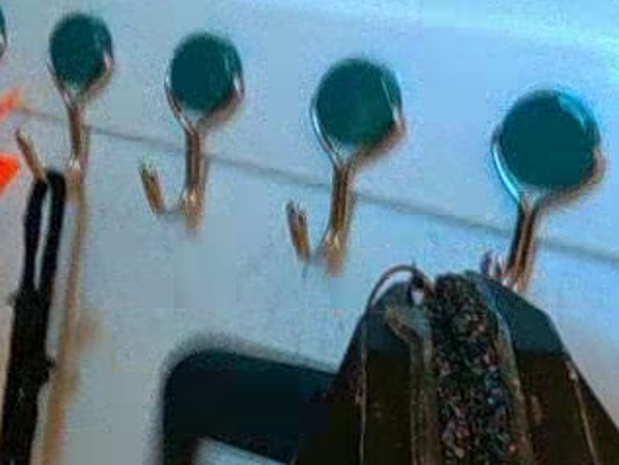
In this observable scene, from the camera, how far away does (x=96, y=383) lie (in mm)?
185

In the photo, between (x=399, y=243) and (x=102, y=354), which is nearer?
(x=399, y=243)

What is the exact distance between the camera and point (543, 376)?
0.08 m

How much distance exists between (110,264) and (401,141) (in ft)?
0.25

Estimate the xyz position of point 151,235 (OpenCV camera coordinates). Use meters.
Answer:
(-0.034, 0.000, 0.176)

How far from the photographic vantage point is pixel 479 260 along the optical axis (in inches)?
5.41

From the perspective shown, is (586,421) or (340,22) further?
(340,22)

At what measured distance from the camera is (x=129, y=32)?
0.18 metres

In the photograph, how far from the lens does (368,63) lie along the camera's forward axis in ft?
0.48

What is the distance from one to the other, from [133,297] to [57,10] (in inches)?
2.85

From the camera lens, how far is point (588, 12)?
12.8 cm

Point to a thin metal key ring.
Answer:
(411, 280)

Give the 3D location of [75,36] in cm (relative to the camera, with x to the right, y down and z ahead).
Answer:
(-5.5, -4.6, 18.8)

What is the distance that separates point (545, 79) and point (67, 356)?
12.6 cm

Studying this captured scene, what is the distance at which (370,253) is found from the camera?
0.15 metres

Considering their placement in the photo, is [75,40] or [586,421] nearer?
[586,421]

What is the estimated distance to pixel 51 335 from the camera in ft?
0.63

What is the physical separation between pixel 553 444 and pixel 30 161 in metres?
0.16
